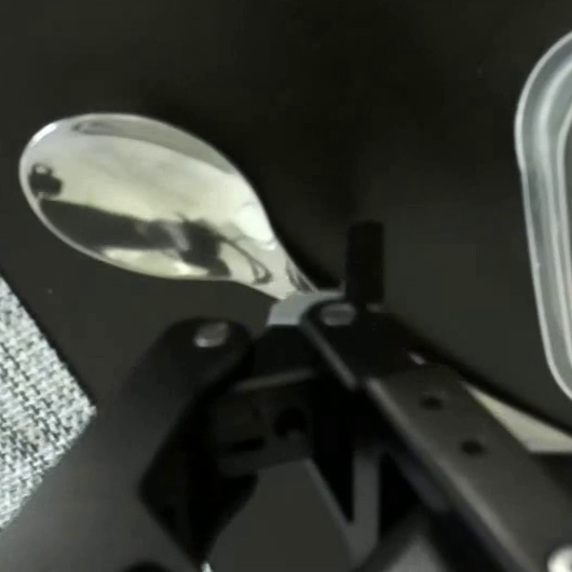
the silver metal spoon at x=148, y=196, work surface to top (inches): 0.7
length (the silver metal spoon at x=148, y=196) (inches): 2.0
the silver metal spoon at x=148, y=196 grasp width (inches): 1.3
